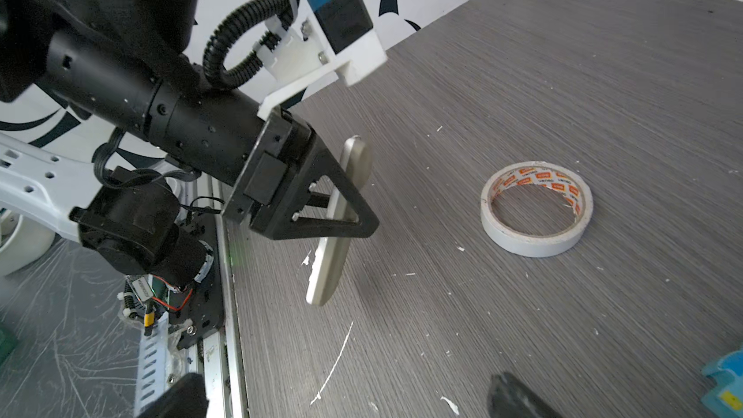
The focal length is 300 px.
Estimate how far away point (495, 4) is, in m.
0.53
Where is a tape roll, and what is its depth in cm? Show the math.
Position in the image: (531, 173)
Opposite edges: (536, 161), (536, 257)
Size in pixels = 257 − 161 = 96 px
Actual size ≈ 9.5 cm
Depth = focal length × actual size ÷ size in pixels = 300 × 9.5 ÷ 96 = 29.7 cm
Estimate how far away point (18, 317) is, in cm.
48.6
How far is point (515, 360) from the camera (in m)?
0.24
